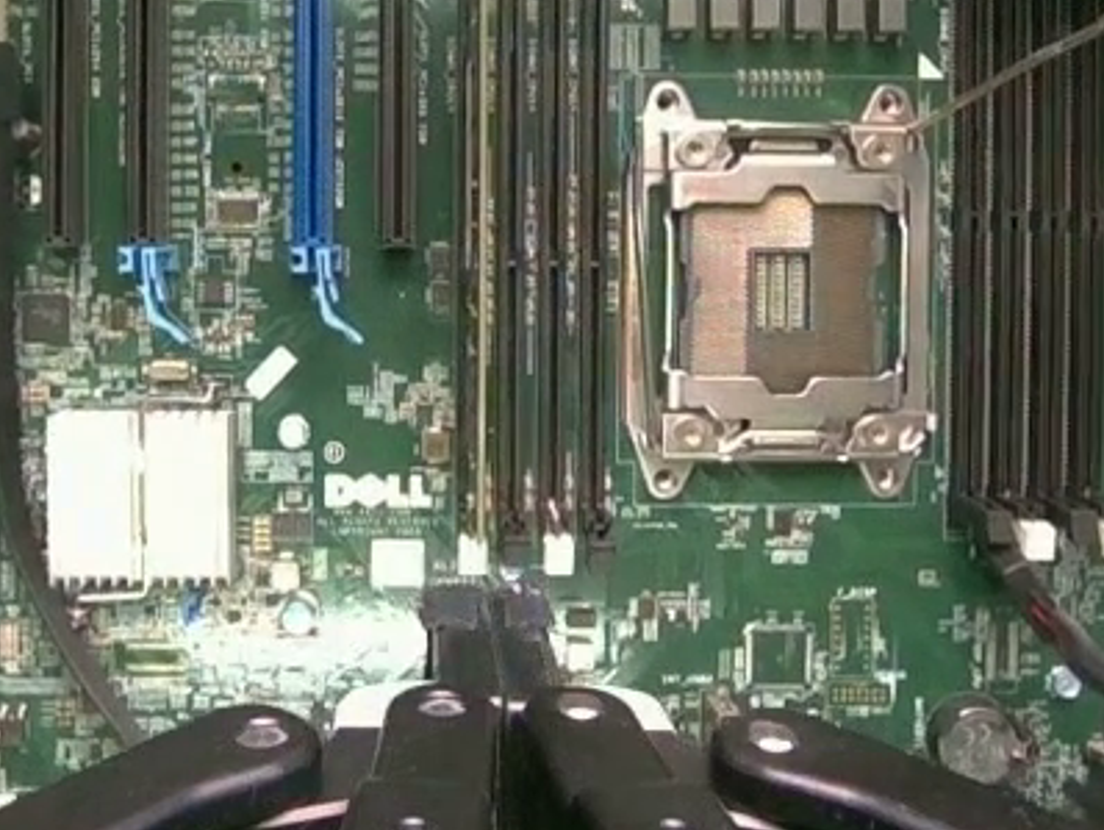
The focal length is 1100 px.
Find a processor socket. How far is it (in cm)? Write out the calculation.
Position in the image: (778, 284)
Opposite edges: (778, 123), (778, 462)
Span in the image = 462 - 123 = 339 px
Physical span ≈ 8.4 cm
Distance from the camera = focal length * physical span / span in the image = 1100 * 8.4 / 339 = 27.3 cm
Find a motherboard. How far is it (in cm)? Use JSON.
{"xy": [511, 215], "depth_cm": 27.3}
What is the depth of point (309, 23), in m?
0.27
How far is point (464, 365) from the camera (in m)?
0.27
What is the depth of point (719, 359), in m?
0.27
